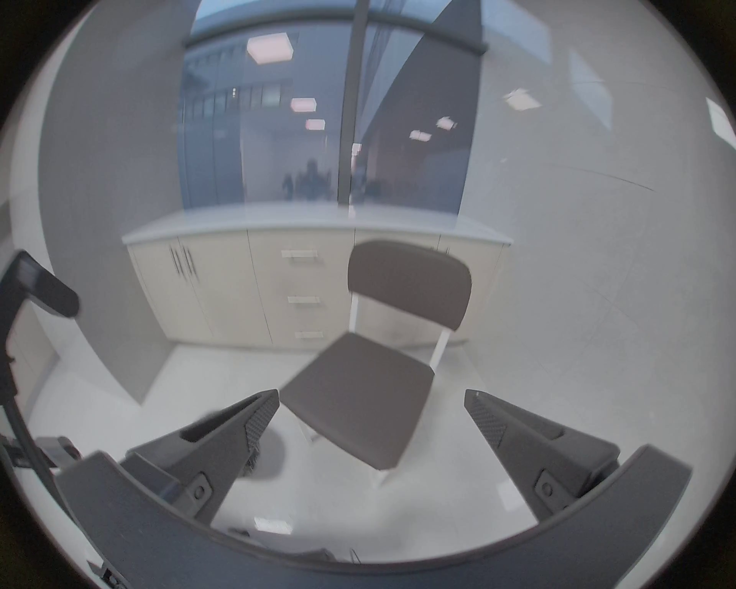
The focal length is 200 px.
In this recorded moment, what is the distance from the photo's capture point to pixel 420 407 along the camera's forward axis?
0.503m

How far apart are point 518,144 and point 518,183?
21.4 cm

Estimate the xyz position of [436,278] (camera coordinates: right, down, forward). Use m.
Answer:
(0.186, -0.043, 0.521)

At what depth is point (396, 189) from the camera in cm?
113.8

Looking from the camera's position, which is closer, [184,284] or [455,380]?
[184,284]

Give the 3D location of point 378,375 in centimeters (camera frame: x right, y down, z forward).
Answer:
(3.3, 25.1, 59.3)

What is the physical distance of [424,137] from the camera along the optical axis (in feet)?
3.215

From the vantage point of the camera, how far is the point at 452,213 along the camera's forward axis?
1.267 m

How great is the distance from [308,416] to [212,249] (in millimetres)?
788

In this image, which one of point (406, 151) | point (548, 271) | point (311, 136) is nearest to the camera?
point (548, 271)

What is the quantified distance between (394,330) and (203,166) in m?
1.541

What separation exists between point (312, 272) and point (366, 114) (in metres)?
0.945

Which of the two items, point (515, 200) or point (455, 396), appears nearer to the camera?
point (515, 200)

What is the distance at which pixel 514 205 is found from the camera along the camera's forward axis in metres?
0.815

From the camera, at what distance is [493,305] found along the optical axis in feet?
3.335

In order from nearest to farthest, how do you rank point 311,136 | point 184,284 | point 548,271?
point 548,271 → point 184,284 → point 311,136

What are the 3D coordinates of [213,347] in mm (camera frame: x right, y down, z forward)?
(-1039, 352, 1101)

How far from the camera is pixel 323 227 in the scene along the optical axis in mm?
746

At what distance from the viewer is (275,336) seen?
1.026 meters

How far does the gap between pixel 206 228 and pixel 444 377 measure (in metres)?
1.437

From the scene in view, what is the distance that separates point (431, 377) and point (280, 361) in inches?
35.35

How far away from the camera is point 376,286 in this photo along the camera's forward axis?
24.46 inches
